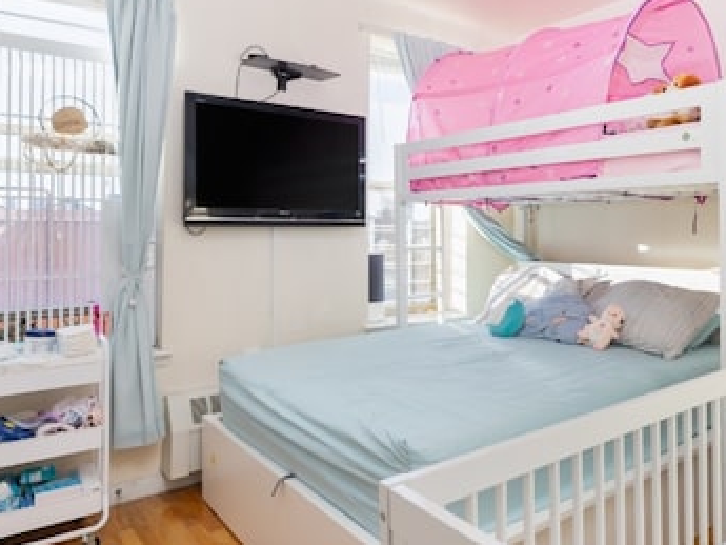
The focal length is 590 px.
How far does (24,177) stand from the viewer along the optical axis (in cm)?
261

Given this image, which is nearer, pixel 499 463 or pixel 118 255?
pixel 499 463

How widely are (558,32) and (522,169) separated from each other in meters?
0.68

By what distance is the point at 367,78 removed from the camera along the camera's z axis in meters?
3.34

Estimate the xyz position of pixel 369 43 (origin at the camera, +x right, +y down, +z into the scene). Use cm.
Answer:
(5, -133, 334)

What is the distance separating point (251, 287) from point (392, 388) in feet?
4.30

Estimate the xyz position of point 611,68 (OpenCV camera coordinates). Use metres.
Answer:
(0.93, -0.77, 2.03)

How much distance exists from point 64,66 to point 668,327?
9.10 feet

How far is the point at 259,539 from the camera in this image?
222 centimetres

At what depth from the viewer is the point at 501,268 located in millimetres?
3890

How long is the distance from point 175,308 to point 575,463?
222cm

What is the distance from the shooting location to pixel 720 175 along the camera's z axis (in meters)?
1.62

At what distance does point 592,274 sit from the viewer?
3172 millimetres

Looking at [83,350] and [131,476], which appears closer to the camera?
[83,350]

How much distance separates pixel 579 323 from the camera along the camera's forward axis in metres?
2.59

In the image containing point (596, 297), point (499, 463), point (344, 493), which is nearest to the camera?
point (499, 463)

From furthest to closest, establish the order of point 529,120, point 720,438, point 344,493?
point 529,120
point 344,493
point 720,438

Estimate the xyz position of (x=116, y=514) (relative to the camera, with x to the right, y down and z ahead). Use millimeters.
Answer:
(-990, 992, 2756)

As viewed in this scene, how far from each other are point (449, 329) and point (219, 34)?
6.03 ft

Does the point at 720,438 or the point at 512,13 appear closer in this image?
the point at 720,438

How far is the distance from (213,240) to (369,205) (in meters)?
0.92

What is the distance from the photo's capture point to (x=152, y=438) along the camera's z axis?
2.75 m

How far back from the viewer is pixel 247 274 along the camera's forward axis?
3.09 meters
